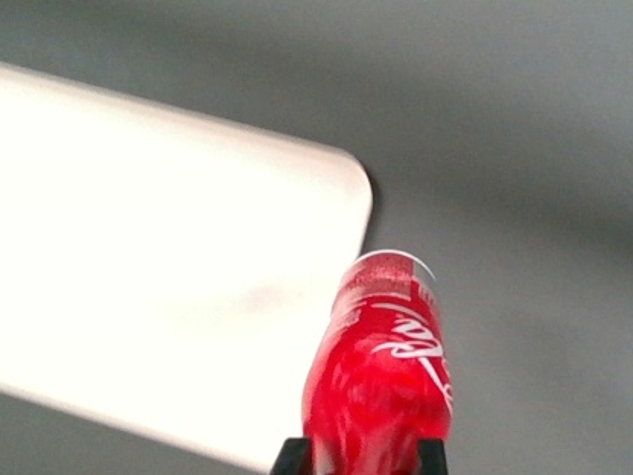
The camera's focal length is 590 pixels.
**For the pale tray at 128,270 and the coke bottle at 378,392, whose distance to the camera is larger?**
I think the pale tray.

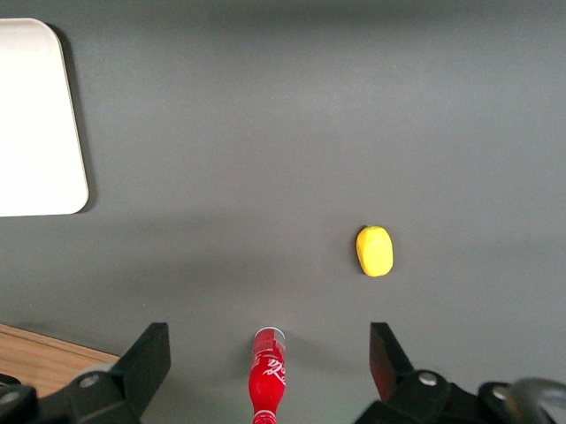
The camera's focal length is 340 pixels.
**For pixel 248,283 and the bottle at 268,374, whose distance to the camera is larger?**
I think pixel 248,283.

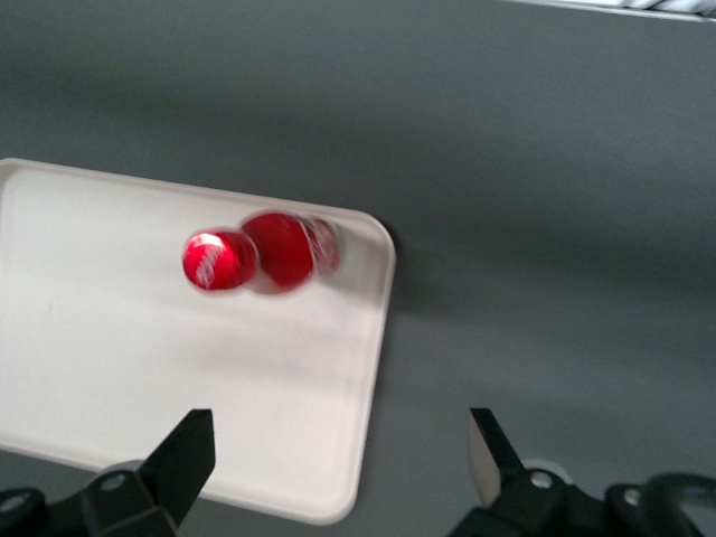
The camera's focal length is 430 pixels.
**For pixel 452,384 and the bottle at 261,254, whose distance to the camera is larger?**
I think pixel 452,384.

